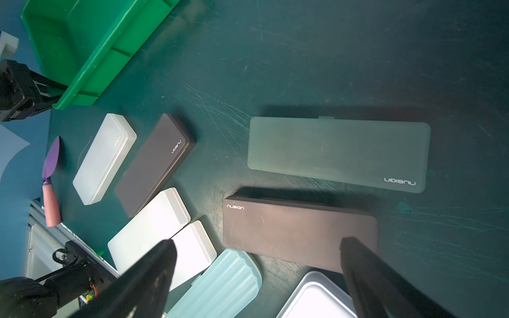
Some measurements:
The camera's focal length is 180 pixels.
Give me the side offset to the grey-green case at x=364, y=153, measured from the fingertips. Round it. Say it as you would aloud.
right by twelve centimetres
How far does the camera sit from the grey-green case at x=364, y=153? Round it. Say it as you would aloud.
twenty centimetres
